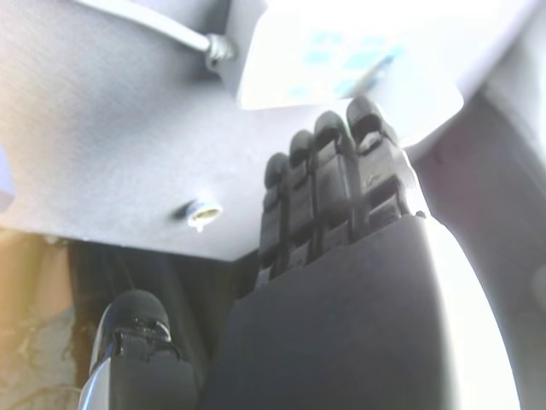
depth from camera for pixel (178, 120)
About 214 mm
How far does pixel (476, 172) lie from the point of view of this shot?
About 585 mm
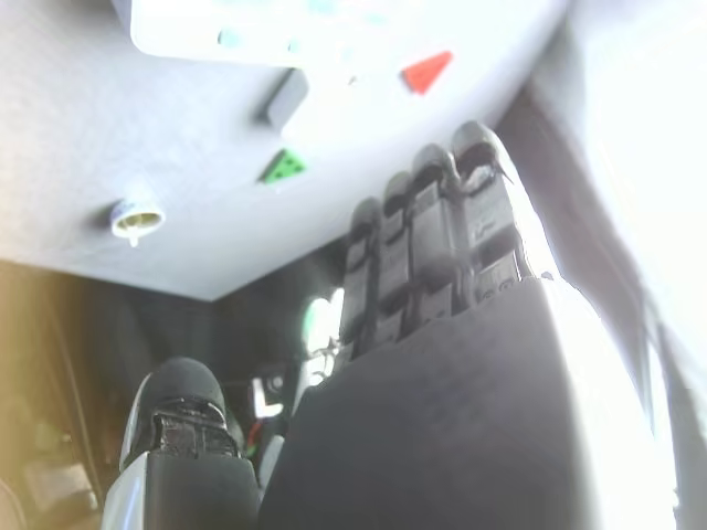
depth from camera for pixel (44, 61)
About 180 mm
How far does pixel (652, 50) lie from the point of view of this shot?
About 378 mm
